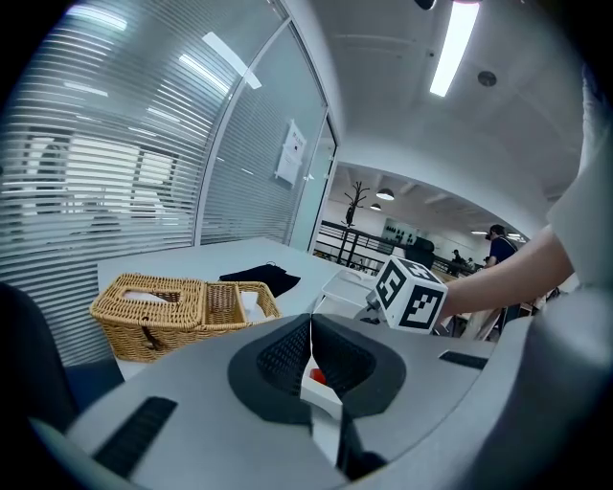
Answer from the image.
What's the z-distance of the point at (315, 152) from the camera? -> around 143.7 centimeters
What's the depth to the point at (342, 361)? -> around 6.5 centimeters
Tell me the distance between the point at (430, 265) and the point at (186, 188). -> around 252.3 centimeters
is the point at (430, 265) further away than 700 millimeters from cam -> yes
